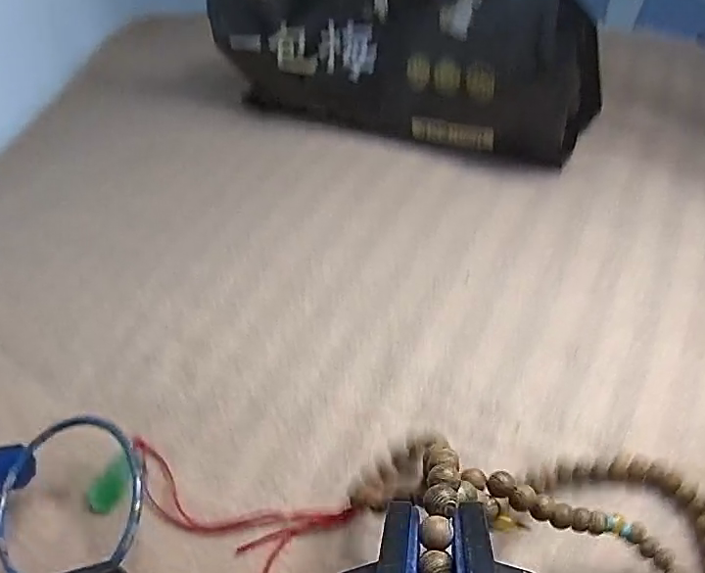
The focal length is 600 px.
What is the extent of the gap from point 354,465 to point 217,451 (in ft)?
0.181

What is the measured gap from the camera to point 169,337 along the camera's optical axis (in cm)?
26.5

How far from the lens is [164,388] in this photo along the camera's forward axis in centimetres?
24.5

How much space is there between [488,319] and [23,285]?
0.884 feet

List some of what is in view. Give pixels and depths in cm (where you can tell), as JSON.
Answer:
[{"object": "black printed bag", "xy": [408, 27], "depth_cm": 28.7}, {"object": "tan blanket", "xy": [271, 302], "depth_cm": 26.4}, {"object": "long brown wooden bead necklace", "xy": [653, 542]}]

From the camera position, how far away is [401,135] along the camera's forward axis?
328 millimetres

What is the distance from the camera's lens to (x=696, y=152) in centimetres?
27.7

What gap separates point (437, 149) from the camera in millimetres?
317

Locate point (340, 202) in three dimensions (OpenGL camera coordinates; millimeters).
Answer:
(-7, 42, -303)

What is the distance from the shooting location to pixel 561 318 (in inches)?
8.76

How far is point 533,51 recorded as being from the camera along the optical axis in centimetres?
24.9

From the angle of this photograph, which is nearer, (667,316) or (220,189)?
(667,316)

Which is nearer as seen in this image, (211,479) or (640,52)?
(211,479)

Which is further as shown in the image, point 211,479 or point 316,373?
point 316,373

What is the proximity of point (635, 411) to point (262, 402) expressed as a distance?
0.454 feet

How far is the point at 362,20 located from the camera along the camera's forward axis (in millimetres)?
303

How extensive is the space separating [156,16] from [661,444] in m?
0.604

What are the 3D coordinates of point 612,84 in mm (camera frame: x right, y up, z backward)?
(155, 129, -333)
